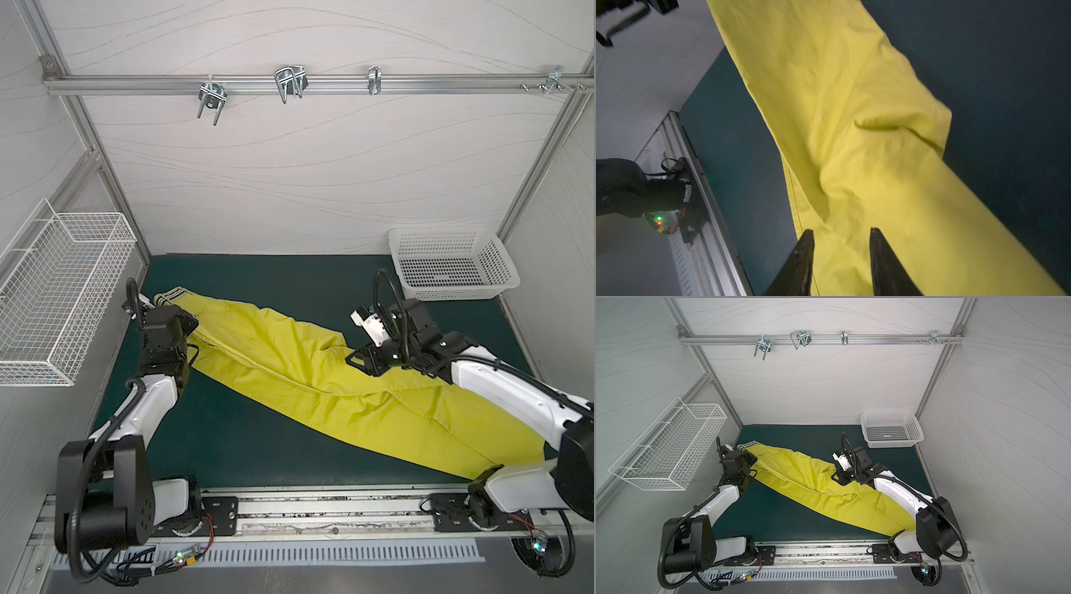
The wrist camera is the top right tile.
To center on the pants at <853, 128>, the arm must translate right.
